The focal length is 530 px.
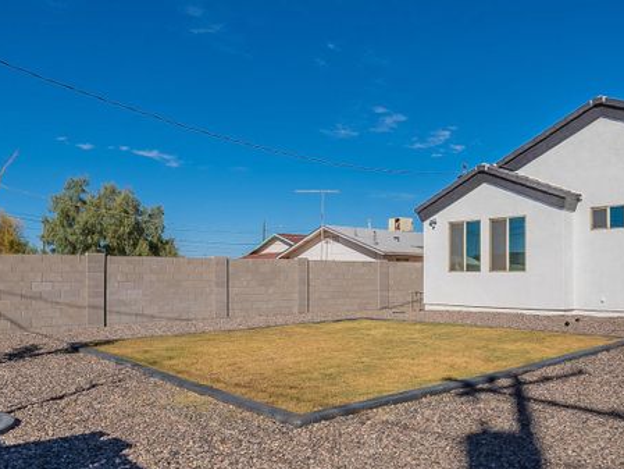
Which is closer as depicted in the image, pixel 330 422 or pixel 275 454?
pixel 275 454

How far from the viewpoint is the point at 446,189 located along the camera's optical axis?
15931 mm

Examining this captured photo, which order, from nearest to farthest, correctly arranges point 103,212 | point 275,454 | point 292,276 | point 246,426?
1. point 275,454
2. point 246,426
3. point 292,276
4. point 103,212

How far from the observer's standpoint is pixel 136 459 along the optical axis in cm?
414

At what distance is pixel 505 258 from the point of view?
1455 centimetres

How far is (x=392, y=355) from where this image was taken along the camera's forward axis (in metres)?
8.59

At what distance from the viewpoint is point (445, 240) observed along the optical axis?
53.1ft

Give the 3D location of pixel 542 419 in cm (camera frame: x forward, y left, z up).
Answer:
(474, -220, -176)

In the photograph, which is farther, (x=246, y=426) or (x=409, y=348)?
(x=409, y=348)

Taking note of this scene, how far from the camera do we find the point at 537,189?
1363 centimetres

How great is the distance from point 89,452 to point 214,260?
39.5 feet

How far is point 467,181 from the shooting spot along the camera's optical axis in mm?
15490

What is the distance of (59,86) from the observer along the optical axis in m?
17.0

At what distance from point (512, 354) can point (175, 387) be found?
5.10 m

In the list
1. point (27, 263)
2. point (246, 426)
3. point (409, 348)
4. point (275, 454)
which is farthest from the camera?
point (27, 263)

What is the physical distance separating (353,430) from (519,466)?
1.51 metres

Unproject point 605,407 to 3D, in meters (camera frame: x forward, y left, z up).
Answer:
(5.09, -3.02, -1.78)

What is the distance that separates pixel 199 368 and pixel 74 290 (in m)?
7.38

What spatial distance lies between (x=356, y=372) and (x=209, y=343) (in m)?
4.36

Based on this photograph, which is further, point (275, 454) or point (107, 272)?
point (107, 272)

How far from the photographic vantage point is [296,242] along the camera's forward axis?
133ft

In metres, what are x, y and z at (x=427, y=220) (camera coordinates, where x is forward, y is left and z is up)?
(16.76, -3.73, 0.41)

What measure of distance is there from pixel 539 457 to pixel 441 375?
2.92 metres
